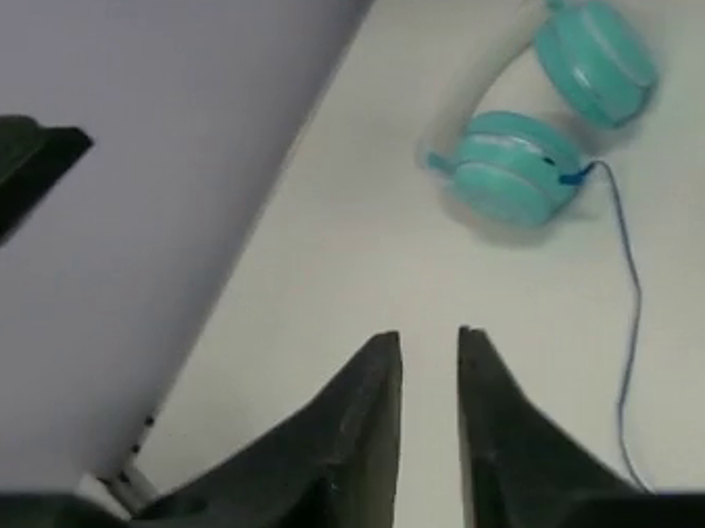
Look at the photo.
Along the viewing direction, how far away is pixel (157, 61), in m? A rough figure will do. 0.83 metres
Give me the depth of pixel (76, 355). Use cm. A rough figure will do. 85 centimetres
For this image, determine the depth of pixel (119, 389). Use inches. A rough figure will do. 35 inches
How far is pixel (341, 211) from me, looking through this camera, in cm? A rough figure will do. 73 centimetres
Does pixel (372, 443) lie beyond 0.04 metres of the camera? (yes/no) Yes
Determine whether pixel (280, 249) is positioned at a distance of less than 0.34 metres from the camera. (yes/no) No
